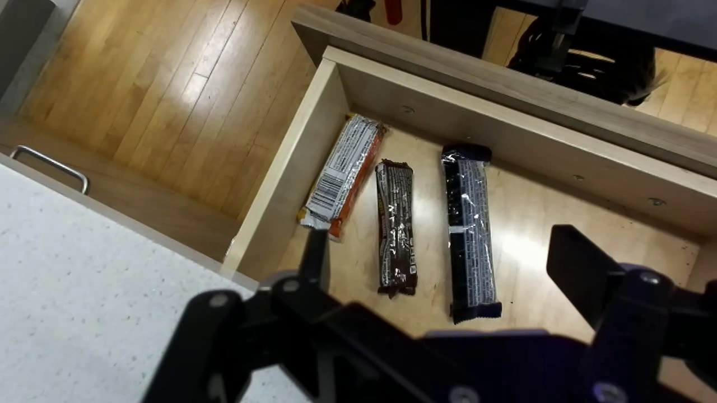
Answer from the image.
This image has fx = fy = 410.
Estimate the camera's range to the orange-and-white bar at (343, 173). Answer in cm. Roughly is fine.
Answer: Approximately 39 centimetres.
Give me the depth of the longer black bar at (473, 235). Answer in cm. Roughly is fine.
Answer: Approximately 37 centimetres.
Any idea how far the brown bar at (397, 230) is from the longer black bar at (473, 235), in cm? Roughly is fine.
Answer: Approximately 7 centimetres.
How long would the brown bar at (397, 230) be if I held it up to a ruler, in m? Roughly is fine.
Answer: Approximately 0.12 metres.
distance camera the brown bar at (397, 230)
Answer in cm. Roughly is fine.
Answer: Approximately 37 centimetres.
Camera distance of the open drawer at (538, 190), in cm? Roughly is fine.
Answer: Approximately 39 centimetres.
